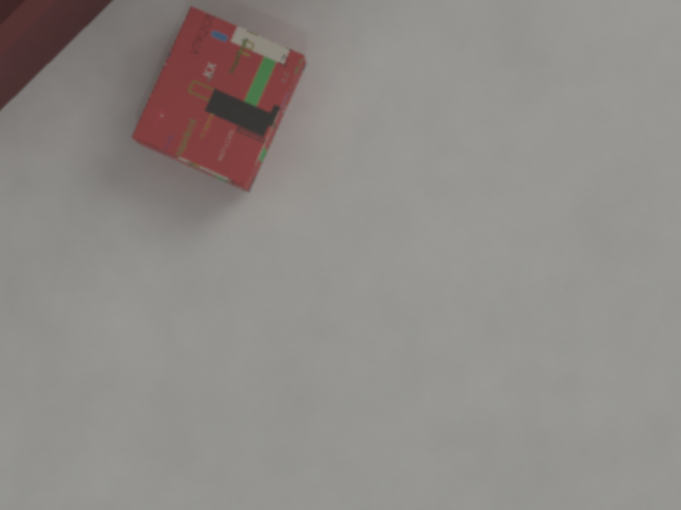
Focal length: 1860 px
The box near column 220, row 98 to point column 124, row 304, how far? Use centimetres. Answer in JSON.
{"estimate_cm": 11.1}
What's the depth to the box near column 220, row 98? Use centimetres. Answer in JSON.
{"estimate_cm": 86.8}
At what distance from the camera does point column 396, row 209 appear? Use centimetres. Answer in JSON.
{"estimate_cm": 89.3}
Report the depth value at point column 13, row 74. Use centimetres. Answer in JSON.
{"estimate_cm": 86.7}
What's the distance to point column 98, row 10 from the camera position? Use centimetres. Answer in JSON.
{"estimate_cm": 89.6}
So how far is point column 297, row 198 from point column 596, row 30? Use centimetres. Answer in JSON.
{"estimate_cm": 16.5}
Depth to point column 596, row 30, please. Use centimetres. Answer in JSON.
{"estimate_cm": 89.6}
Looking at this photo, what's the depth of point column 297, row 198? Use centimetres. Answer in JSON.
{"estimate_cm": 89.5}
